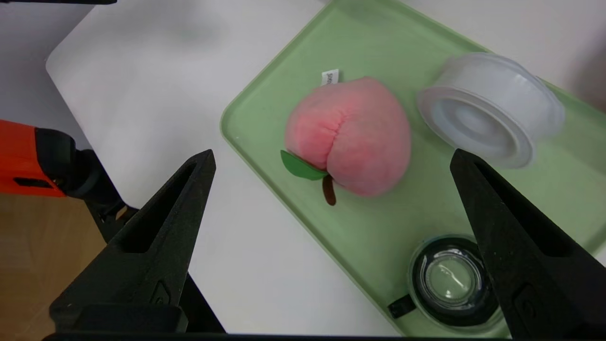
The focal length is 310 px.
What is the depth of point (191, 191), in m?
0.096
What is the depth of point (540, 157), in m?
0.286
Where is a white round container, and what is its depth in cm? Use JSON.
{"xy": [487, 109], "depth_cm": 22.2}
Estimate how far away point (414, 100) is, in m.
0.339
